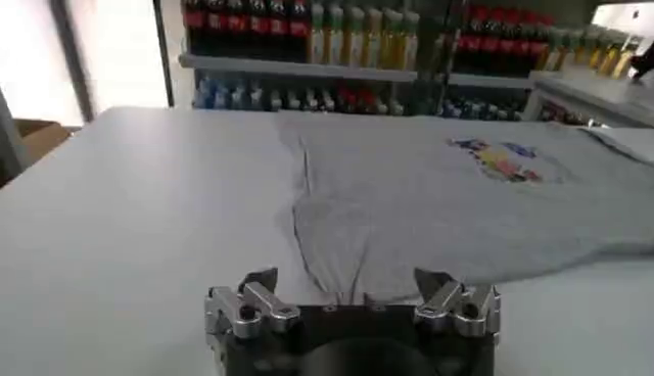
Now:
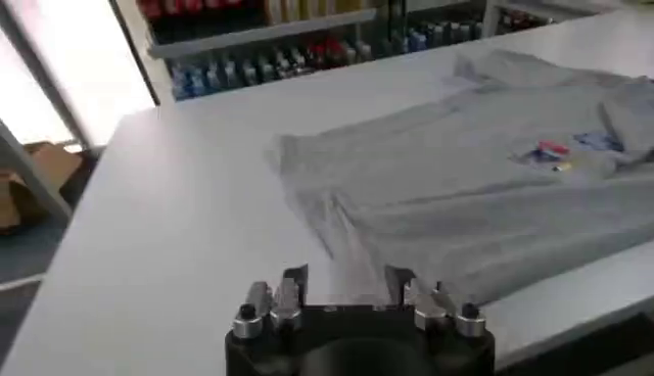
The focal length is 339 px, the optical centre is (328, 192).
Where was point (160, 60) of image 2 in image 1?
[190, 70]
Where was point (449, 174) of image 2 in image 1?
[501, 280]
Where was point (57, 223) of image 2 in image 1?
hidden
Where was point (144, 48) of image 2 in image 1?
[176, 54]
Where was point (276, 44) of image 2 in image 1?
[309, 84]
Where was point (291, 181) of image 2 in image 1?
[280, 235]
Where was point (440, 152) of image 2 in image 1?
[489, 245]
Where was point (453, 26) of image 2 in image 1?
[491, 108]
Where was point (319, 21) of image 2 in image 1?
[359, 71]
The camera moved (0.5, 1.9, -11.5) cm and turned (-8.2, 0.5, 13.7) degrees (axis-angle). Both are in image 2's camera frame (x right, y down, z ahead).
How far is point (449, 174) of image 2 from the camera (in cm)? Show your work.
Match in image 1: (501, 280)
Lens distortion: small
Corrected for the turn = (501, 280) rotated by (8.2, -0.5, -13.7) degrees = (504, 188)
Disparity in x = 504 − 449 = 55 px
Pixels from centre = 504 − 328 = 176 px
Depth = (focal length × move right − pixels from centre × move ahead) / disparity = (339 × 0.5 − 176 × (-11.5)) / 55 = (169.5 − (-2024)) / 55 = 2193.5 / 55 = 39.9 cm
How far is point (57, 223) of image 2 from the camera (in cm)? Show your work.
Match in image 1: hidden, so can't triangulate
Depth ≈ 161.2 cm
